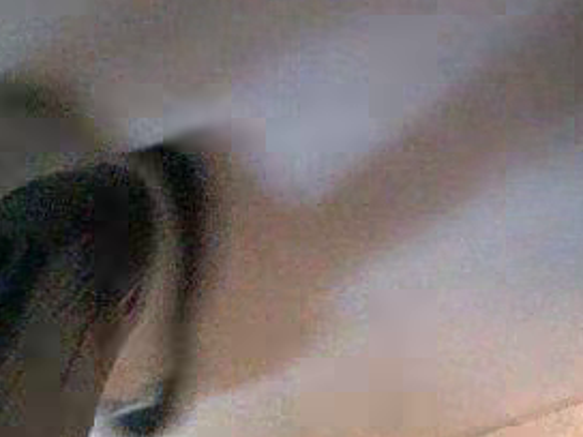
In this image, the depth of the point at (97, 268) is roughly 3.5 inches.
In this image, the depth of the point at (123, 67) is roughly 23.9 inches.
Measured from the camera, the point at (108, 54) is 23.8 inches away.
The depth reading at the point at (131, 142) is 24.4 inches.
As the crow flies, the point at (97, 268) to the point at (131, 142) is 21.3 inches.
